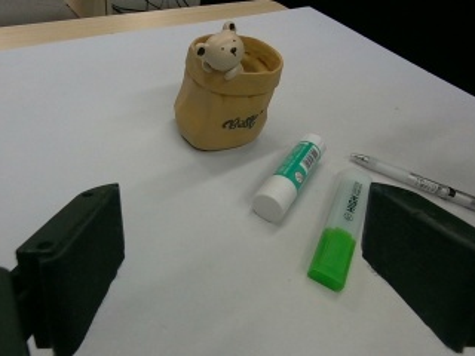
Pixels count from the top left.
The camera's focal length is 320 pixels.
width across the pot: 7.5 centimeters.
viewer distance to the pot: 24.5 centimeters.
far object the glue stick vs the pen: The pen.
